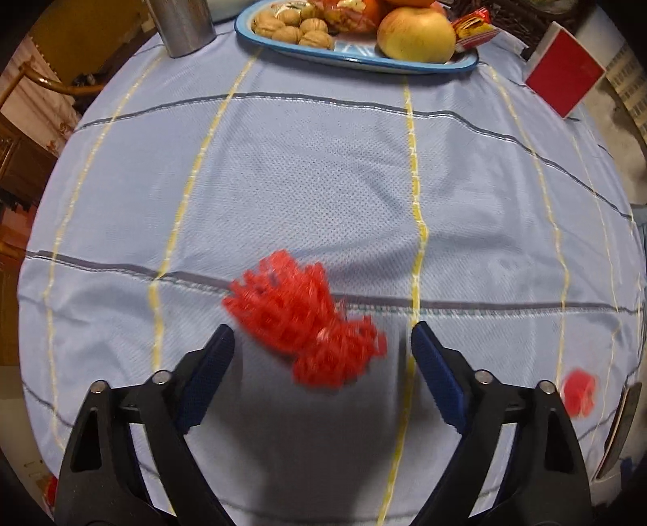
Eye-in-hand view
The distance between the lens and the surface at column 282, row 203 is 14.9 centimetres.
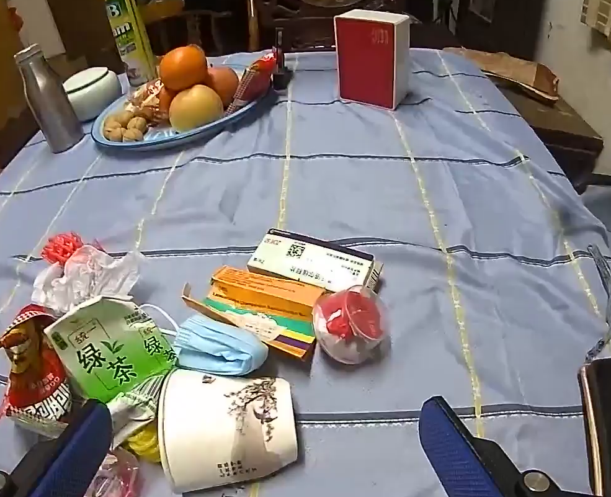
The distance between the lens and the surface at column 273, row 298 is 29.9 centimetres.
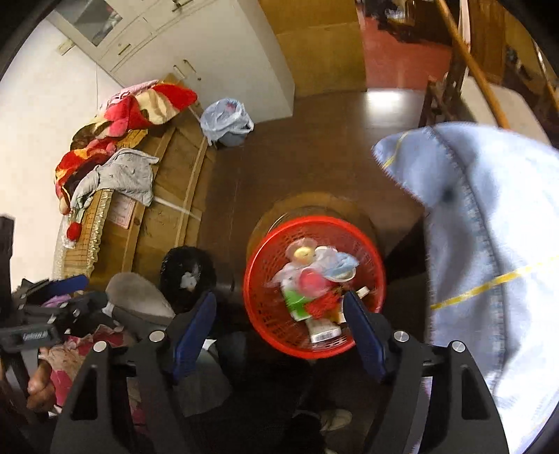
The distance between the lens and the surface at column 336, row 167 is 96.8 centimetres.
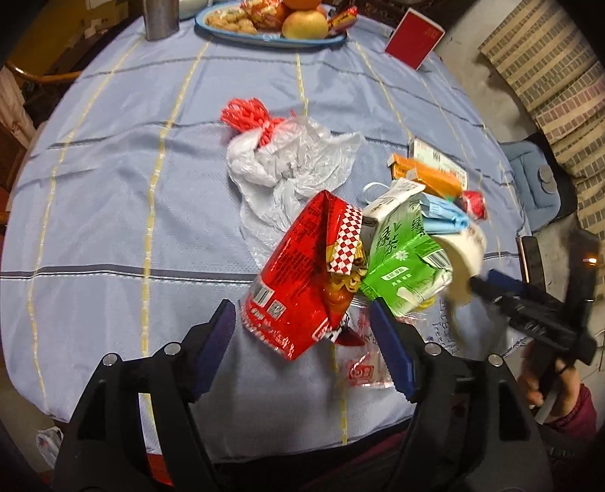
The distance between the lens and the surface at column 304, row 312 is 13.0 centimetres.
